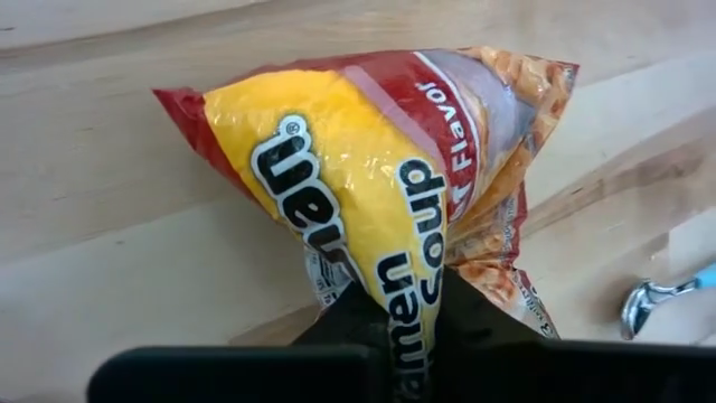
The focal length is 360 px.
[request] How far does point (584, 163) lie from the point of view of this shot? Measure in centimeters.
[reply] I'd estimate 16.2 centimeters.
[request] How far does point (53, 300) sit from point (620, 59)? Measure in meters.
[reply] Approximately 0.226 meters.
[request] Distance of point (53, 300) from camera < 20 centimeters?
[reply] Yes
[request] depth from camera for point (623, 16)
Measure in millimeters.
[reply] Its depth is about 155 millimeters.
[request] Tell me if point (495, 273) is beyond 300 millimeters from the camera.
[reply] No
